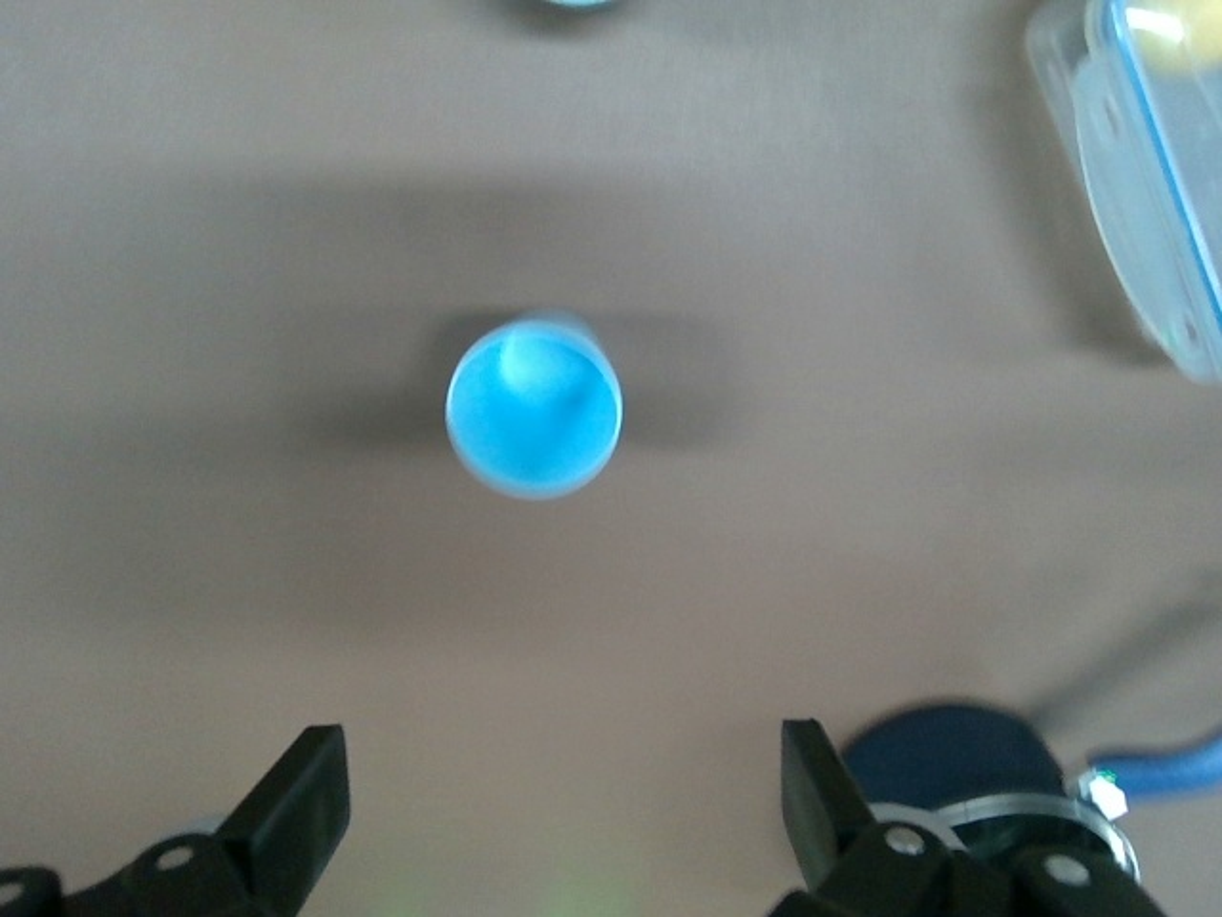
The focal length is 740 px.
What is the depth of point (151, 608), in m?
0.46
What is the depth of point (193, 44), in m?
0.34
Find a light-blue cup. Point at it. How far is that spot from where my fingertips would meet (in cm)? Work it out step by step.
Where the fingertips would meet: pixel (567, 730), depth ≈ 16.4 cm
Light-blue cup: pixel (531, 402), depth ≈ 39.8 cm
Forward = object depth − fingertip depth = 39.8 − 16.4 = 23.4 cm
Right of the fingertips ≈ -3.4 cm
Down from the fingertips ≈ -9.2 cm
Straight-line distance = √(forward² + right² + down²) = √(23.4² + (-3.4)² + (-9.2)²) = 25.4 cm
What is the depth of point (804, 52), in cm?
34.1
